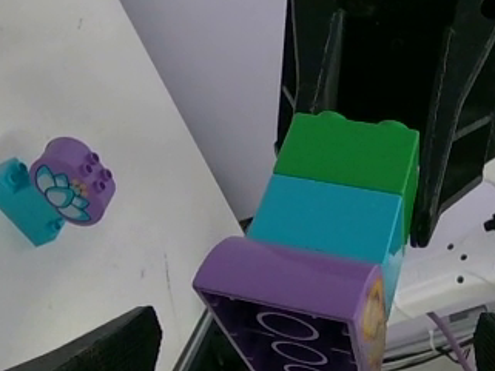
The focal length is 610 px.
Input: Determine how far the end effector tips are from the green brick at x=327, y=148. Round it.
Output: Looks like 4cm.
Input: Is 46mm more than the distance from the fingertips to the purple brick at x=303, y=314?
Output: Yep
